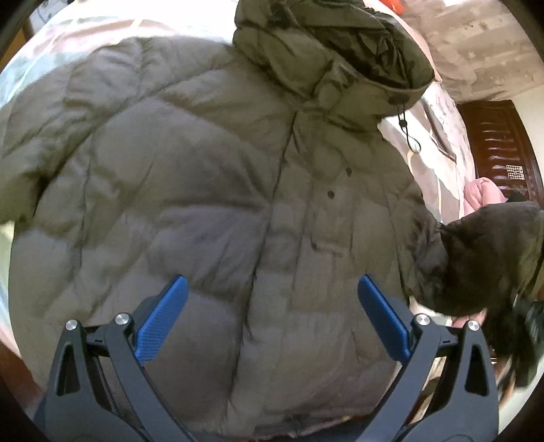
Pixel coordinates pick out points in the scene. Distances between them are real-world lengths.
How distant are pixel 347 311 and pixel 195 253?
0.26 m

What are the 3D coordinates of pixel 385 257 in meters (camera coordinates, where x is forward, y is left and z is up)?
(0.360, -0.224, -0.082)

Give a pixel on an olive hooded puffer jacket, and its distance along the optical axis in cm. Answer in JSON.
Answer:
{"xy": [204, 211], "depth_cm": 23.1}

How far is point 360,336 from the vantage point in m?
0.31

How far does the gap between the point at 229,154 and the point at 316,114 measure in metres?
0.17

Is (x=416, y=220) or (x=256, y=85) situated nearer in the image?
(x=256, y=85)

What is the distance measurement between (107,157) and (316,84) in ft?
1.06

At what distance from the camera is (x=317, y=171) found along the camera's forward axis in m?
0.32

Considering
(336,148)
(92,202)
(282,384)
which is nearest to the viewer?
(92,202)

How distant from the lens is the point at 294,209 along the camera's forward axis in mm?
290

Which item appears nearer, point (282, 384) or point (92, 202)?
point (92, 202)

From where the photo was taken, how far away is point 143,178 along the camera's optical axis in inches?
7.73

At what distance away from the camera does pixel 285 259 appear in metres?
0.28

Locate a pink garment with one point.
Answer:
[483,194]

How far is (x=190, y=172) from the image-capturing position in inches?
8.79

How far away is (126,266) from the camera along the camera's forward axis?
18.2 cm

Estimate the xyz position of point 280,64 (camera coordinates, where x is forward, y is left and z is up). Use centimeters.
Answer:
(28.3, -1.6, 25.4)

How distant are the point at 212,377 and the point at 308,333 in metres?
0.15

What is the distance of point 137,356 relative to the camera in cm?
5.3
